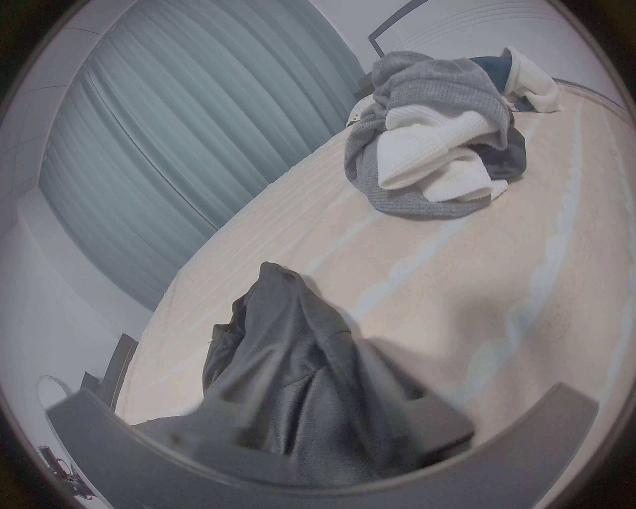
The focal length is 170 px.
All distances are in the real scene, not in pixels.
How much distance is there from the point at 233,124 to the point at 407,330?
1431mm

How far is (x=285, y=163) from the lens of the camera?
1.182m

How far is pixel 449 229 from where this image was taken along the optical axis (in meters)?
0.109

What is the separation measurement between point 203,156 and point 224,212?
46.7 cm

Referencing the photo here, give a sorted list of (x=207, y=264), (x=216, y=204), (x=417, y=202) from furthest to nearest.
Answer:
(x=216, y=204)
(x=207, y=264)
(x=417, y=202)

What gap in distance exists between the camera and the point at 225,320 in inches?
8.18

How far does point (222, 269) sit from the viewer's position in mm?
366

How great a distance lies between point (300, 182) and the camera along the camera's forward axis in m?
0.485

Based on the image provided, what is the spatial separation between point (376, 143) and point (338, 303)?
181mm

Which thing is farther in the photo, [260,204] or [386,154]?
[260,204]

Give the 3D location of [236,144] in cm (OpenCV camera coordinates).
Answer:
(-58.1, -78.6, 102.8)

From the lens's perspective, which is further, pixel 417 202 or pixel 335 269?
pixel 335 269

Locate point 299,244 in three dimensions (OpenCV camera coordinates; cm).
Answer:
(-2.4, -1.4, 22.6)

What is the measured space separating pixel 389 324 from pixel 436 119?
0.479ft

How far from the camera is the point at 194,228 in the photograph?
127.8 cm

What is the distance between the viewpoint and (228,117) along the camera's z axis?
0.913 m

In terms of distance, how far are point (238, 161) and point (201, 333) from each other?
4.108 feet

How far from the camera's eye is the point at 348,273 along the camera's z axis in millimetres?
142

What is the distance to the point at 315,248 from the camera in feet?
0.638

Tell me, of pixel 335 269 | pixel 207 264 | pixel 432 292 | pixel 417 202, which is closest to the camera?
pixel 432 292

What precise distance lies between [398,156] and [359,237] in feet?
0.264

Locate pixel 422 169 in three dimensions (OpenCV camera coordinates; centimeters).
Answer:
(7.5, -6.0, 10.3)

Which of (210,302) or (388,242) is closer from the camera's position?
(388,242)
